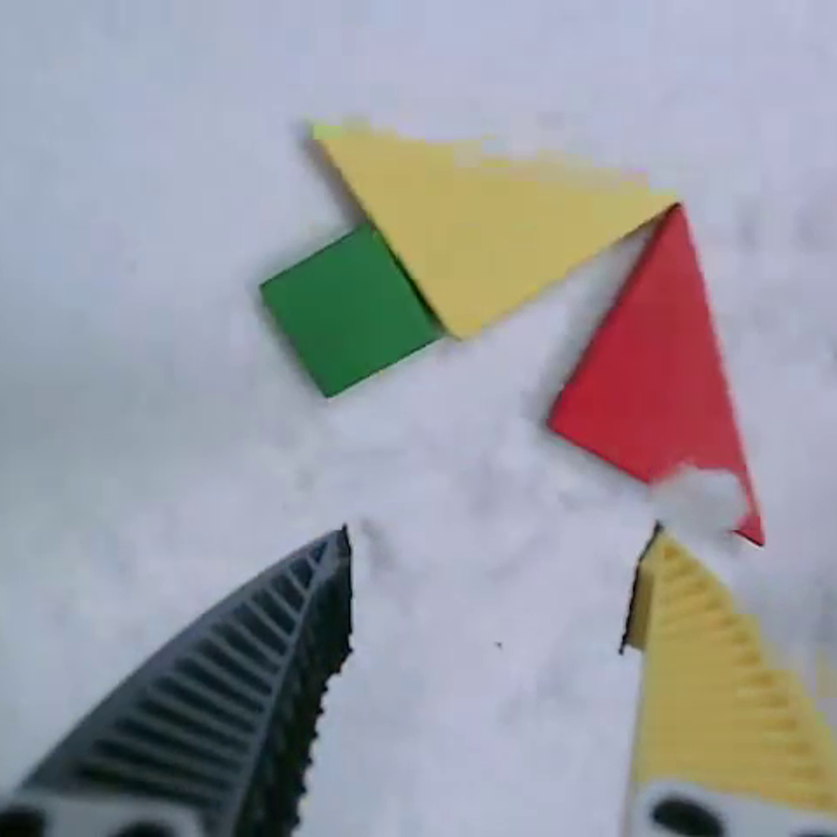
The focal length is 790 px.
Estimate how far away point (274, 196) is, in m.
0.210
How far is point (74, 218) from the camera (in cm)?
21.3
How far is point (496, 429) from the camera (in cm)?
22.0
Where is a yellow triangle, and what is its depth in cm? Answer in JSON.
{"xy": [485, 229], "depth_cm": 20.2}
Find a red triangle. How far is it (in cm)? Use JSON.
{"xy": [651, 374], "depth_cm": 20.7}
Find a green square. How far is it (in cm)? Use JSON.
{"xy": [349, 309], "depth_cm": 20.6}
